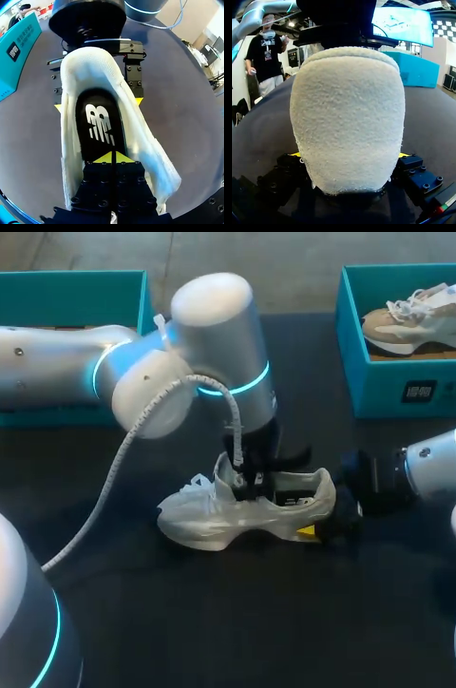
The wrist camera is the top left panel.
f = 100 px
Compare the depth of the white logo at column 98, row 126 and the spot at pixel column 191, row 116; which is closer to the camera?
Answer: white logo at column 98, row 126
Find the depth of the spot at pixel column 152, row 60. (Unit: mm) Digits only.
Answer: 215
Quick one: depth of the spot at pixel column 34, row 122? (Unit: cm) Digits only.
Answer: 15.6
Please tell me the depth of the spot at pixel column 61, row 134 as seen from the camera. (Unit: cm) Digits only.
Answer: 15.5
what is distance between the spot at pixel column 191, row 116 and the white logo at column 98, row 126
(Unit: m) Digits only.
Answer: 0.215
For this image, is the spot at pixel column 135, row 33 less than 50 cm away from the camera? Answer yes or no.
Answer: yes
